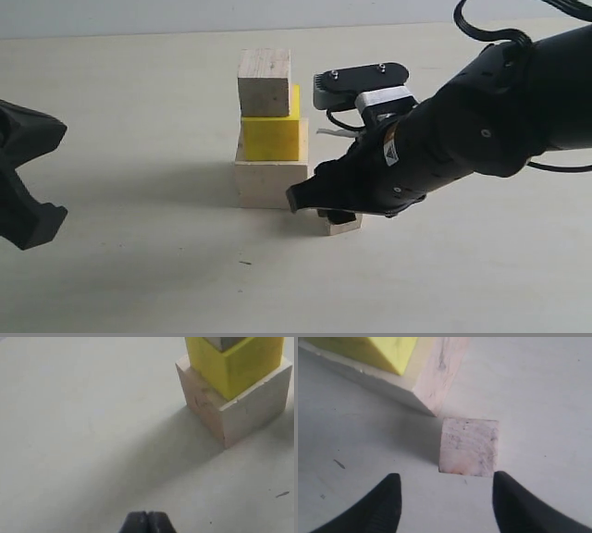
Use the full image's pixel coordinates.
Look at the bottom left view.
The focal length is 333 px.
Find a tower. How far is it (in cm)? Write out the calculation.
Position in the image: (237, 403)
Opposite edges: (179, 374), (290, 374)
Size in pixels = 290 - 179 = 111 px
Real size ~ 10.8 cm
Distance = focal length * real size / size in pixels = 333 * 10.8 / 111 = 32.4 cm
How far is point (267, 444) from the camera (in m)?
0.364
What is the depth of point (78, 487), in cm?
40.5
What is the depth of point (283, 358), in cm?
31.2
